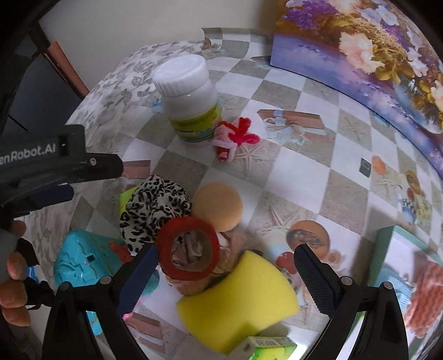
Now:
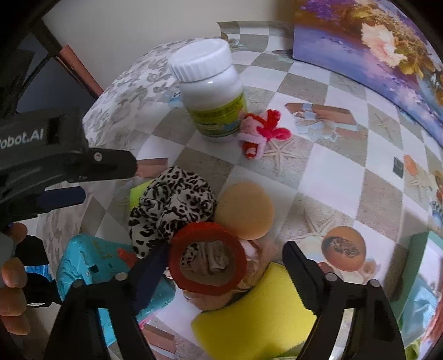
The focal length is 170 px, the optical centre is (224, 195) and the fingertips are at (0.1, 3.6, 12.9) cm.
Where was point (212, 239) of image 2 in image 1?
[191, 231]
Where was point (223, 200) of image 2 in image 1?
[198, 198]
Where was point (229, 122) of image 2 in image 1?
[205, 129]
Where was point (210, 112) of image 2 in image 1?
[188, 121]
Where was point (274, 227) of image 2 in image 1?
[243, 221]
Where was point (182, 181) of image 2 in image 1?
[162, 187]
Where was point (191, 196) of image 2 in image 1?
[172, 198]
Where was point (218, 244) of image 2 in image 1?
[194, 235]
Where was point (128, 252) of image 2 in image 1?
[118, 245]
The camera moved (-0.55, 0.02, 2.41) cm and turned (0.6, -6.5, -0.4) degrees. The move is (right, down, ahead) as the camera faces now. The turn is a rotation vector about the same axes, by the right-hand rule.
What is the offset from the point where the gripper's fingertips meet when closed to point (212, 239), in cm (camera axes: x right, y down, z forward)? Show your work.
Same point in image 1: (191, 231)
Lens distortion: small
With the camera's turn undone = (191, 231) rotated by (-0.6, 6.5, 0.4) degrees = (210, 232)
Parallax in y = 232 - 239 = -7 px, too small to triangulate
Estimated depth: about 10.8 cm
Right of the camera = (x - centre x) * depth / focal length = (212 - 224) * 10.8 / 170 = -0.8 cm
Down from the camera = (y - centre y) * depth / focal length = (239 - 195) * 10.8 / 170 = 2.8 cm
Offset = (right, down, depth) - fingertips = (-0.8, 2.8, 10.8) - (0.1, 3.6, 12.9) = (-0.9, -0.8, -2.1) cm
Is that point where the fingertips would close? maybe
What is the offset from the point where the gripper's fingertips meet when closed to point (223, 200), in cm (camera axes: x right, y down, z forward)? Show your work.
Same point in image 1: (198, 198)
Lens distortion: small
With the camera's turn undone = (198, 198) rotated by (-0.6, 6.5, 0.4) degrees = (217, 200)
Parallax in x = 217 - 223 = -6 px, too small to triangulate
Estimated depth: about 14.1 cm
Right of the camera = (x - centre x) * depth / focal length = (223 - 224) * 14.1 / 170 = -0.1 cm
Down from the camera = (y - centre y) * depth / focal length = (200 - 195) * 14.1 / 170 = 0.4 cm
Offset = (right, down, depth) - fingertips = (-0.1, 0.4, 14.1) - (0.1, 3.6, 12.9) = (-0.2, -3.2, 1.2) cm
Is that point where the fingertips would close? no
